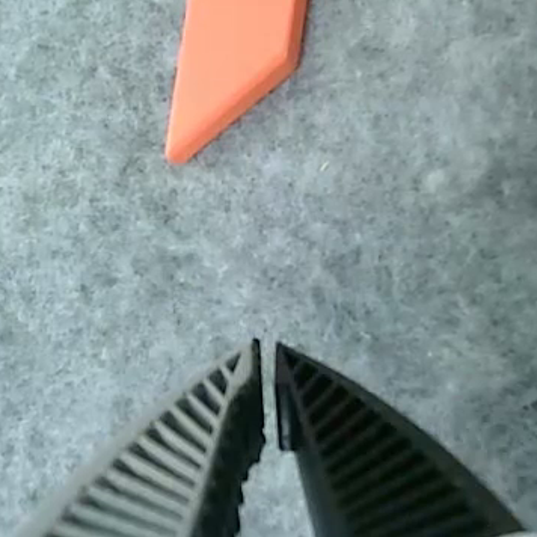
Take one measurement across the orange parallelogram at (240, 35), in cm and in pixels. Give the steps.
Real size: about 2.7 cm
Endpoints: (183, 26), (302, 45)
Size in the image = sqrt((302 - 183)^2 + (45 - 26)^2) = 121 px
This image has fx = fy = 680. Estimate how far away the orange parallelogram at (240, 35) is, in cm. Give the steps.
Depth = focal length * real size / size in the image = 680 * 2.7 / 121 = 15.2 cm
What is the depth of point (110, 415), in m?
0.158
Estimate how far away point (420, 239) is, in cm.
13.9
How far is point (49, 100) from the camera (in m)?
0.164
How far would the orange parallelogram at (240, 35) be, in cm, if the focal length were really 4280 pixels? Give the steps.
Depth = focal length * real size / size in the image = 4280 * 2.7 / 121 = 95.5 cm
